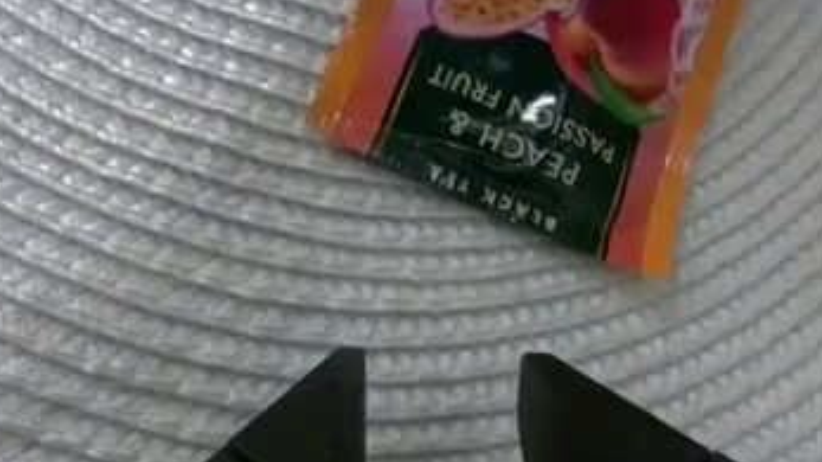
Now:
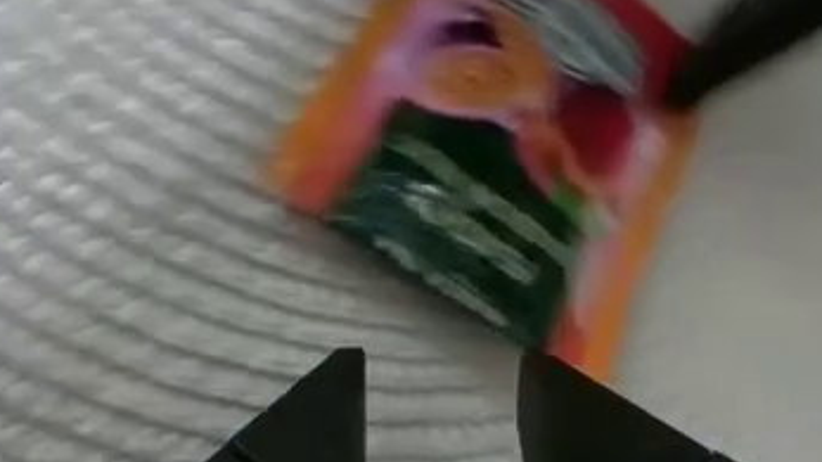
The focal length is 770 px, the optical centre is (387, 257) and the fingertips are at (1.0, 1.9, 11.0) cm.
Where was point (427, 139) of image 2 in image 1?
[457, 66]
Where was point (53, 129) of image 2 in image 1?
[109, 115]
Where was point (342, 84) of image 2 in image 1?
[369, 26]
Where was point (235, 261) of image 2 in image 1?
[298, 211]
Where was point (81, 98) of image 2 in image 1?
[129, 82]
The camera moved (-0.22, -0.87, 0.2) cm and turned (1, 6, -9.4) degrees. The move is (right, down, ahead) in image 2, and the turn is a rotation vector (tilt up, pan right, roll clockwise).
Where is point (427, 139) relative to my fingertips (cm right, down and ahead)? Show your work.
Same point in image 1: (457, 66)
Lens distortion: small
Without the rotation = (457, 66) rotated by (-1, -6, 9.4) degrees = (405, 89)
Parallax in y = 89 - 139 = -50 px
Pixels from centre = 89 - 257 = -168 px
Depth = (focal length * move down - pixels from centre * move ahead) / parallax = (770 * (-0.87) - (-168) * 0.2) / (-50) = (-669.9 - (-33.6)) / (-50) = -636.3 / (-50) = 12.7 cm
Right of the camera = (x - centre x) * depth / focal length = (427 - 387) * 12.7 / 770 = 0.7 cm
Down from the camera = (y - centre y) * depth / focal length = (139 - 257) * 12.7 / 770 = -1.9 cm
Offset = (right, down, depth) - fingertips = (0.7, -1.9, 12.7) - (1.0, 1.9, 11.0) = (-0.3, -3.8, 1.7) cm
Would closing now pinch that exact spot? no
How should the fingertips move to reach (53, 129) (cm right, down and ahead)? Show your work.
Same point in image 1: (109, 115)
Lens distortion: small
Without the rotation = (109, 115) rotated by (-1, -6, 9.4) degrees = (43, 71)
Parallax in y = 71 - 129 = -58 px
Pixels from centre = 71 - 257 = -186 px
Depth = (focal length * move down - pixels from centre * move ahead) / parallax = (770 * (-0.87) - (-186) * 0.2) / (-58) = (-669.9 - (-37.2)) / (-58) = -632.7 / (-58) = 10.9 cm
Right of the camera = (x - centre x) * depth / focal length = (53 - 387) * 10.9 / 770 = -4.7 cm
Down from the camera = (y - centre y) * depth / focal length = (129 - 257) * 10.9 / 770 = -1.8 cm
Offset = (right, down, depth) - fingertips = (-4.7, -1.8, 10.9) - (1.0, 1.9, 11.0) = (-5.7, -3.7, -0.1) cm
Would closing now pinch that exact spot? no
